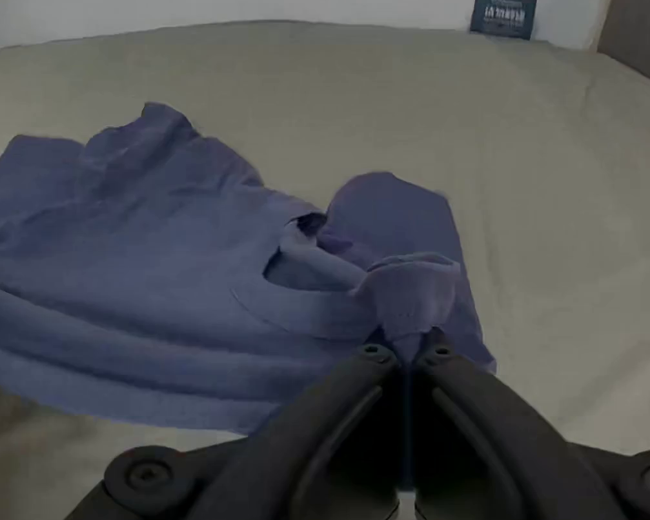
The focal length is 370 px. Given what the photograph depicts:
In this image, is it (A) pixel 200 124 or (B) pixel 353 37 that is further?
(B) pixel 353 37

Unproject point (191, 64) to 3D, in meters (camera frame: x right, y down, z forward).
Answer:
(-0.256, -0.325, 0.572)

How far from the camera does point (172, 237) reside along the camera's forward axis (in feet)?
0.863

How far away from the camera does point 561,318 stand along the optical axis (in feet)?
0.814

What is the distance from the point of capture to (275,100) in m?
0.473

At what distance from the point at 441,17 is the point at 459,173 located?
0.681 metres

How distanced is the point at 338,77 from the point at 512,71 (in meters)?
0.323

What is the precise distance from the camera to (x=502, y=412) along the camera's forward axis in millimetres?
68

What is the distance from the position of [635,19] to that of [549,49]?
236 mm

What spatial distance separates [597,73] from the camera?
52.6cm

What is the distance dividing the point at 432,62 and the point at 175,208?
1.698 feet

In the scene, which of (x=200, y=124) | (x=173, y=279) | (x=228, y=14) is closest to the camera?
(x=173, y=279)

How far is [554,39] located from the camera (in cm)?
74.3

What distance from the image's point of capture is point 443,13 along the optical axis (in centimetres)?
75.1

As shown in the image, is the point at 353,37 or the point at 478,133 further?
the point at 353,37

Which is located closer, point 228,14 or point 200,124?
point 200,124

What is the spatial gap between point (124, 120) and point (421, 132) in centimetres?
41.1

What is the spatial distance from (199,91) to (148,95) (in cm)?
8.8

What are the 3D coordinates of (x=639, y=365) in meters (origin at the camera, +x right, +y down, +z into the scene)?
(0.233, 0.101, 0.211)

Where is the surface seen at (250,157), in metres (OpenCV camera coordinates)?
(-0.085, -0.109, 0.391)

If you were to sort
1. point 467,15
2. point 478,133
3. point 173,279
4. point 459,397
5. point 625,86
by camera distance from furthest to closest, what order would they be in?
point 467,15
point 625,86
point 478,133
point 173,279
point 459,397

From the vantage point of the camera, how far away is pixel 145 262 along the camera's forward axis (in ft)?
0.818

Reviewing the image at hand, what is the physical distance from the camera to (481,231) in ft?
1.009
